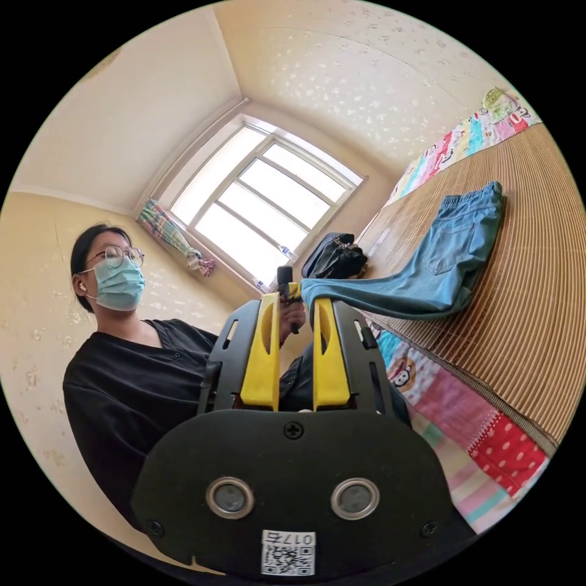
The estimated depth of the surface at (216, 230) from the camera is 1.93 m.
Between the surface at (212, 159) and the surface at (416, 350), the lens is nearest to the surface at (416, 350).
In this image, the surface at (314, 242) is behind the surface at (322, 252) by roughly 0.83 m.
